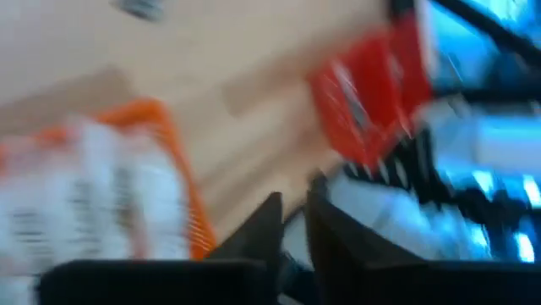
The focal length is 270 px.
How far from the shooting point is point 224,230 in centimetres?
30.1

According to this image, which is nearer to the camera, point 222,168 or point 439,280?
point 439,280

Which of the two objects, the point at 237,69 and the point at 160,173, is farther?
the point at 237,69

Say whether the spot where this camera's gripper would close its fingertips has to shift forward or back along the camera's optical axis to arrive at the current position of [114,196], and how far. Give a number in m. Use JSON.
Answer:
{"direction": "forward", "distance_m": 0.053}

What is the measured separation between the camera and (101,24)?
20.8cm

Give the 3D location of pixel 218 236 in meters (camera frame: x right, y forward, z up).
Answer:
(-0.059, 0.298, -0.089)

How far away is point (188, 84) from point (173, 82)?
0.048 ft

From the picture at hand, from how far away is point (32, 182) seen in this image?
0.141 meters

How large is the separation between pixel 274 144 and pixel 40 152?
228 mm

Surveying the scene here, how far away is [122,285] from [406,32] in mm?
502

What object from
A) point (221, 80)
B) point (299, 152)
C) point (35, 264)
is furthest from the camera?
point (299, 152)

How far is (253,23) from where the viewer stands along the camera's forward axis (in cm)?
29.6

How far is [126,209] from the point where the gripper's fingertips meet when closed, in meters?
0.116

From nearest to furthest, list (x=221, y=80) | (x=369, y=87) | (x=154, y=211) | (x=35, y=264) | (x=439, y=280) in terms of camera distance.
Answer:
(x=439, y=280) → (x=35, y=264) → (x=154, y=211) → (x=221, y=80) → (x=369, y=87)

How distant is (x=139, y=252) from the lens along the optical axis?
171 millimetres

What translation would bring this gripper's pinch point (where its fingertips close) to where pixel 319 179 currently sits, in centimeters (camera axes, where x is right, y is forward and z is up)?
(5.7, 28.1, -1.5)

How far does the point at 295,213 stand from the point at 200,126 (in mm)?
179

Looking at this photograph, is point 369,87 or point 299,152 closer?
point 299,152

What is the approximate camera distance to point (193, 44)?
25.7 centimetres

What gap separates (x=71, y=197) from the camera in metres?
0.150

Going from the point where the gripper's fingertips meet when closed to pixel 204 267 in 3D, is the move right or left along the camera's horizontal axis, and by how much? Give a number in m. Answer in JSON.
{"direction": "left", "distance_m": 0.018}

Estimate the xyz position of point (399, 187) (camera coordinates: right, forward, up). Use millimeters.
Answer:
(294, 632, -75)

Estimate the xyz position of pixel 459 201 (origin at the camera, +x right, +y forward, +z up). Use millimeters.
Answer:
(410, 594, -101)

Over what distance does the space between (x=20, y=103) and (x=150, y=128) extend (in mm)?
85

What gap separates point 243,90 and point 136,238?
184 millimetres

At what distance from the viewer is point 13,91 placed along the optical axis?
0.181m

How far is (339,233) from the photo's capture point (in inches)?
2.75
